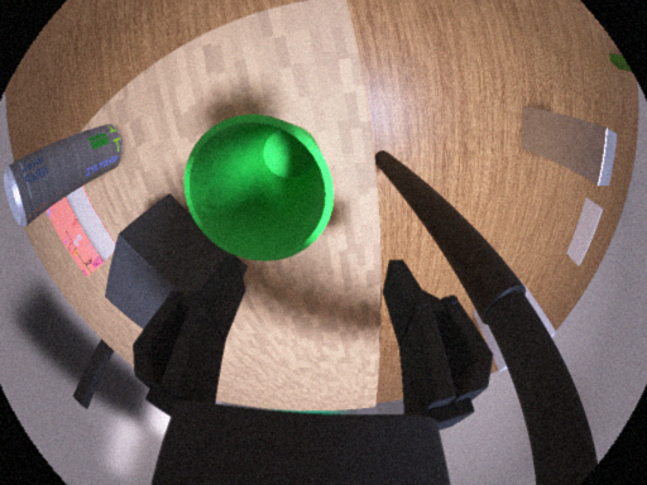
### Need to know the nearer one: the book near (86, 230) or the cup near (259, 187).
The cup.

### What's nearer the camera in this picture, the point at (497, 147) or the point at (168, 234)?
The point at (168, 234).

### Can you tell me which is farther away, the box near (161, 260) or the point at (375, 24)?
The point at (375, 24).

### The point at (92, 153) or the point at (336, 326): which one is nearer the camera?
The point at (92, 153).

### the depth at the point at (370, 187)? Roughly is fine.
Approx. 178 millimeters.

